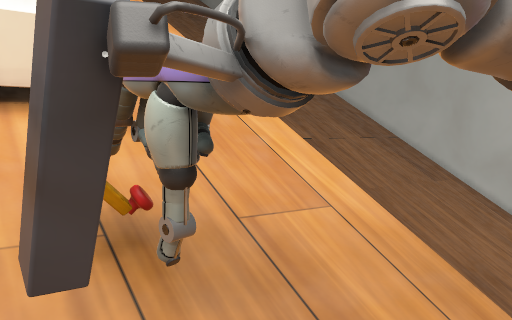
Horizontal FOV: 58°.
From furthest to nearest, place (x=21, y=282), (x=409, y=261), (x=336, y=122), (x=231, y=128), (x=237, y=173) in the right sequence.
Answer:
1. (x=336, y=122)
2. (x=231, y=128)
3. (x=237, y=173)
4. (x=409, y=261)
5. (x=21, y=282)

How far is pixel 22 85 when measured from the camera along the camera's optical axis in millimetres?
479

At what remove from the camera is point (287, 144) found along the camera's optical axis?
59.9cm

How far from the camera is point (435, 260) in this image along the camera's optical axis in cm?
45.8

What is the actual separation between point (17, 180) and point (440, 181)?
268.4cm

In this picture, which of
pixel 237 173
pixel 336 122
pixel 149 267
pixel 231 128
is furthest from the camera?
pixel 336 122

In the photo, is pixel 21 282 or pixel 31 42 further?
pixel 31 42

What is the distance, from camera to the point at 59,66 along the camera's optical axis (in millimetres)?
164

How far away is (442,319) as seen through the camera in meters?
0.383

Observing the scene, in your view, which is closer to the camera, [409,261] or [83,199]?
[83,199]

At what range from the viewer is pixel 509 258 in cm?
216.5

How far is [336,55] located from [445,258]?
6.642 feet

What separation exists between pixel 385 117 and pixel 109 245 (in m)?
3.146

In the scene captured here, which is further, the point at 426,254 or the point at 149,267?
the point at 426,254

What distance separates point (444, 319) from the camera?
1.258 feet

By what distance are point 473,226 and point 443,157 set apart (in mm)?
695

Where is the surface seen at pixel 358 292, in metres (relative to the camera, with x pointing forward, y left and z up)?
(0.382, -0.084, -0.109)

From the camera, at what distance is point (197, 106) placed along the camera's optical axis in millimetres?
249

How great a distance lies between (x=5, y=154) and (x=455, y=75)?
113.69 inches

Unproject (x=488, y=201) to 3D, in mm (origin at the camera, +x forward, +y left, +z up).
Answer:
(2683, -1341, -239)

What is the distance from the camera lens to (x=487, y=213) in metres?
2.534

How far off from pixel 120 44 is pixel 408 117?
3193 mm

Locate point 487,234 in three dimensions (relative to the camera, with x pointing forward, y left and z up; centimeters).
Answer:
(231.4, -115.1, -37.1)
